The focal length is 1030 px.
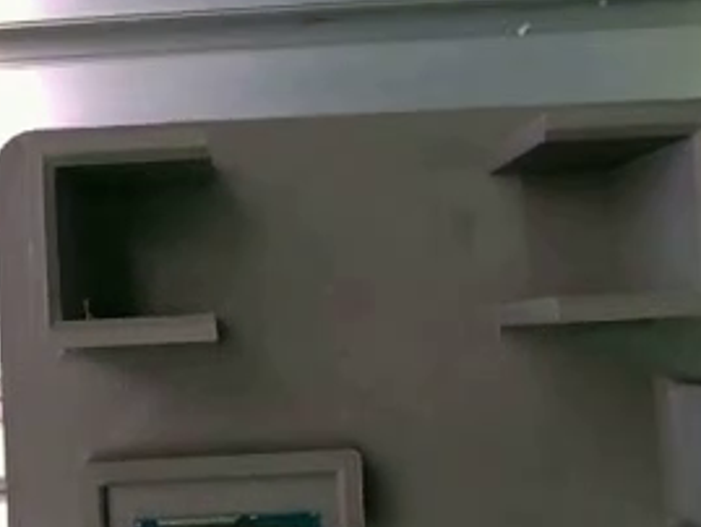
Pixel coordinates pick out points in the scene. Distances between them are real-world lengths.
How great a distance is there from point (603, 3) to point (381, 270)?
8.1 centimetres

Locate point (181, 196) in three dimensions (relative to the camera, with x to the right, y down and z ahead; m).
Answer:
(-0.037, -0.014, 0.222)

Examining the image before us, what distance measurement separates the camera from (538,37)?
24.1cm

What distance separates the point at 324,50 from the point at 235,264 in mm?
53

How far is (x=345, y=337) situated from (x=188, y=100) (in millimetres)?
63

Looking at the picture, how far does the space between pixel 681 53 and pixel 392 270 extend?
83mm

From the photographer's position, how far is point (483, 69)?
0.239 m

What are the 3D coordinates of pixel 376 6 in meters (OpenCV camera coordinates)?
(0.005, -0.058, 0.237)

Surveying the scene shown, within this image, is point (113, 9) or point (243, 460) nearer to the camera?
point (243, 460)

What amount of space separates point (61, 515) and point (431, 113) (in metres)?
0.118

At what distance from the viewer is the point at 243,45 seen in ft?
0.769

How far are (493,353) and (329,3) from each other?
0.282ft

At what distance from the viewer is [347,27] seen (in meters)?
0.237

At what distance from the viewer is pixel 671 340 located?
9.19 inches

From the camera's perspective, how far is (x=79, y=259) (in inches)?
7.86

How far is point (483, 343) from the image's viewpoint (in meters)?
0.228

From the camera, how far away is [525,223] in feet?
0.757

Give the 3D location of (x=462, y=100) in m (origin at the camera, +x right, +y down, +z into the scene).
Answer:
(0.024, -0.036, 0.237)

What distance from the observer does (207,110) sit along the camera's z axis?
23.0 centimetres
